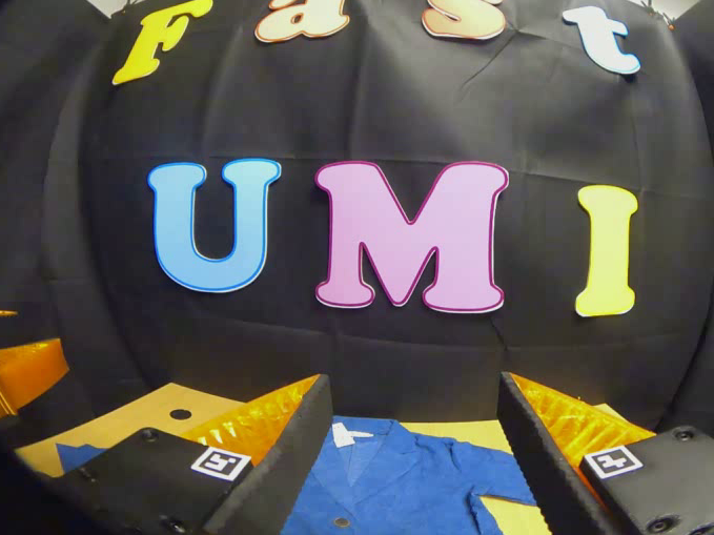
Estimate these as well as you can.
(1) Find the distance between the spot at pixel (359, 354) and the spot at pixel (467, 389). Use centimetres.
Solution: 24.5 centimetres
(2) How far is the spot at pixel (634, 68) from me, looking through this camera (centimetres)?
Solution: 48.1 centimetres
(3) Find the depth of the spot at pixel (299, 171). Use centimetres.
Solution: 63.9 centimetres
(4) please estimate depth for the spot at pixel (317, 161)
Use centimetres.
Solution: 63.1 centimetres
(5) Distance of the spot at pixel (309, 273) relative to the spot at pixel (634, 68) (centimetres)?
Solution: 98.8 centimetres
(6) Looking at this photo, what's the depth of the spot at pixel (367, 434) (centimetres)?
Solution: 62.9 centimetres
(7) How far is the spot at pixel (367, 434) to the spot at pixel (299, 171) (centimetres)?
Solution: 62.4 centimetres
